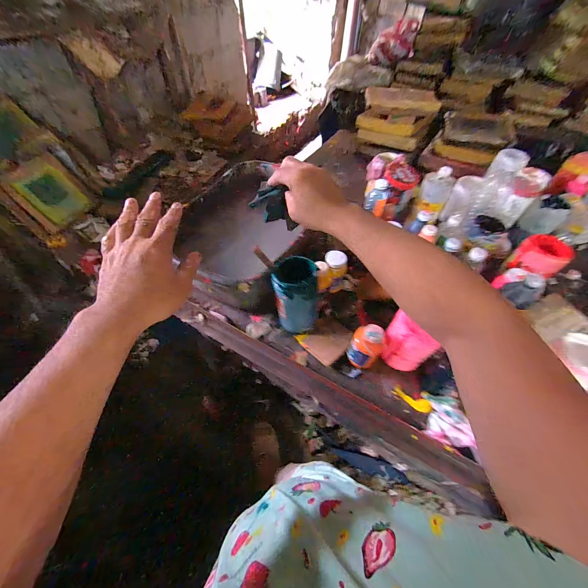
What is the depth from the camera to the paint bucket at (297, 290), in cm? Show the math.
Opposite edges: (293, 256), (296, 334)
Real size parallel to the image plane ~ 17.4 cm
Size in the image = sqrt((296 - 293)**2 + (334 - 256)**2) = 78 px
Focal length ~ 260 px
Distance = focal length * real size / size in the image = 260 * 17.4 / 78 = 58.0 cm
